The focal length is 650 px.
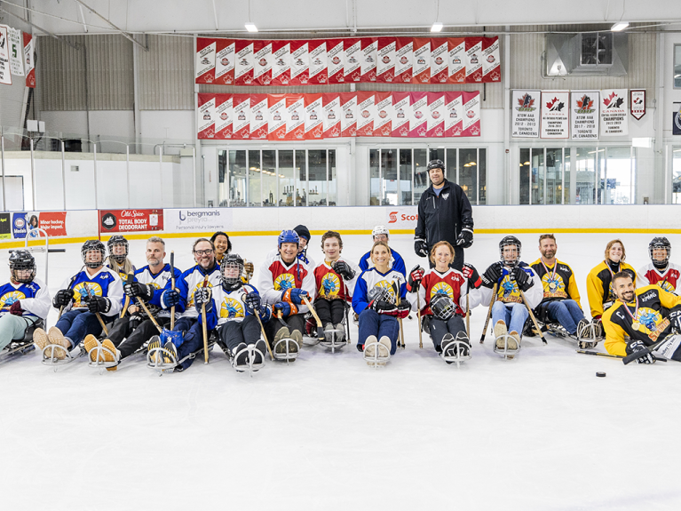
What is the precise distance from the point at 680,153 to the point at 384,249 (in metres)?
16.3

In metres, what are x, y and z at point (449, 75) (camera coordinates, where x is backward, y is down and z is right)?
(-18.88, -5.25, 3.19)

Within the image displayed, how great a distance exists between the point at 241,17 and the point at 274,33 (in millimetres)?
3169

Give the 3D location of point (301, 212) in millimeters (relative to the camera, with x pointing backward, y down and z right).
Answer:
(-16605, -1081, -982)

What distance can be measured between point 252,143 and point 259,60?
241cm

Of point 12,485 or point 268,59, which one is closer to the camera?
point 12,485

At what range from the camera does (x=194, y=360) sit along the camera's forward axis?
4472mm

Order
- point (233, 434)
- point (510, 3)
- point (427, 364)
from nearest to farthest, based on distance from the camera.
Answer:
point (233, 434), point (427, 364), point (510, 3)

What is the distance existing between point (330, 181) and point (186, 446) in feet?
55.6

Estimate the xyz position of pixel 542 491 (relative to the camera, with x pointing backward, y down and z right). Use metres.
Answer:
(-2.38, 0.87, 0.75)

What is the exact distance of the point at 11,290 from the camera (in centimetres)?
462

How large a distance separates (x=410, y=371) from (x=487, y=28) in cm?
1686

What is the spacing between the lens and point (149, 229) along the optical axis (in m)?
15.9

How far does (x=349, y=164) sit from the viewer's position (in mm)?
19392

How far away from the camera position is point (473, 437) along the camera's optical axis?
295 centimetres

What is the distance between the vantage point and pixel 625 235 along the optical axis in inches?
592

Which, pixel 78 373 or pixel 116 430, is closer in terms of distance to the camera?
pixel 116 430

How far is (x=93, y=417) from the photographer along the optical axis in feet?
11.0

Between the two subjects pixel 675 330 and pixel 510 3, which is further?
pixel 510 3

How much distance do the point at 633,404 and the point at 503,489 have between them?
1.31 metres

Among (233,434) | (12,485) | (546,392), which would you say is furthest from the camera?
(546,392)

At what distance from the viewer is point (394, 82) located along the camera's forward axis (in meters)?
19.0

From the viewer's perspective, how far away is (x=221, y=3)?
15.8 meters
